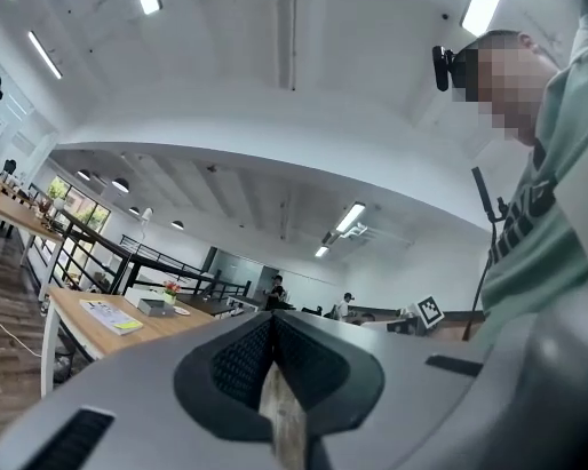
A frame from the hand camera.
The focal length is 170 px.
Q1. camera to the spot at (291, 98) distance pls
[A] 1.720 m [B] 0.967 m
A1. A

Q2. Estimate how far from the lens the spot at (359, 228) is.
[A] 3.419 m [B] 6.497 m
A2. A

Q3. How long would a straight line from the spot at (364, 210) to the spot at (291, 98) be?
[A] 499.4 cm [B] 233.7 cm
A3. B

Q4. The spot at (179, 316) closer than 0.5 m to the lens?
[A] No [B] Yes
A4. A

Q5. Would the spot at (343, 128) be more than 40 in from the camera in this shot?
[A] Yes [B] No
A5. A

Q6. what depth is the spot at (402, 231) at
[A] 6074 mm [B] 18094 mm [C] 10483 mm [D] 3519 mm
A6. D

